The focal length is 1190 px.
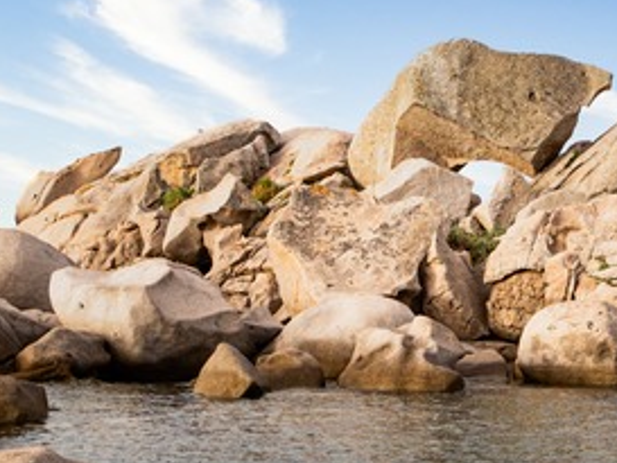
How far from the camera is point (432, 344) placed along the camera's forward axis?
1092 inches

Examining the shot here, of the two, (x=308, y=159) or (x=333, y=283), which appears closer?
(x=333, y=283)

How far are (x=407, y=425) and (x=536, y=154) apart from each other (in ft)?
87.6

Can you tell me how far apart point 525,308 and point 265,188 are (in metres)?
16.3

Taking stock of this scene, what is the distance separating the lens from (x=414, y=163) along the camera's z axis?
143 feet

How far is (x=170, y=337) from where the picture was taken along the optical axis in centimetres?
2881

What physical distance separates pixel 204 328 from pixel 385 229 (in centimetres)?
890

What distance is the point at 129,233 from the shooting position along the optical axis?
47919mm

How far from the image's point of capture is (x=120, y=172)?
56898mm

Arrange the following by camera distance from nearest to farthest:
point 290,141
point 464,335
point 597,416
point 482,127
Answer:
point 597,416 → point 464,335 → point 482,127 → point 290,141

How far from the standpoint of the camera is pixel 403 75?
160ft

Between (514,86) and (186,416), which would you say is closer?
(186,416)

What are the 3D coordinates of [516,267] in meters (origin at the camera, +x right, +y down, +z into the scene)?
(6.07, 1.05, 34.52)

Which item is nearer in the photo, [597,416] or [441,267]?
[597,416]

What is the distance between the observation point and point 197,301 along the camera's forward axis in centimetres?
2998

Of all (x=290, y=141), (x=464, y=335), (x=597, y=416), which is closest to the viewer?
(x=597, y=416)

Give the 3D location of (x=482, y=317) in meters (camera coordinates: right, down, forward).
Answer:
(5.19, 2.57, 35.43)

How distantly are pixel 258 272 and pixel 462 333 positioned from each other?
858 cm

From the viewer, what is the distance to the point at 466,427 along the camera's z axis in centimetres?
2087

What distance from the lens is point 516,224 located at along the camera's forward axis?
35.9m

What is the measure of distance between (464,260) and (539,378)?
28.6 ft

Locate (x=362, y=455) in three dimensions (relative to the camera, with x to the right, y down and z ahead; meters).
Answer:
(0.83, 3.39, 18.14)

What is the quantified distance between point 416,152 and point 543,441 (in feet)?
97.6
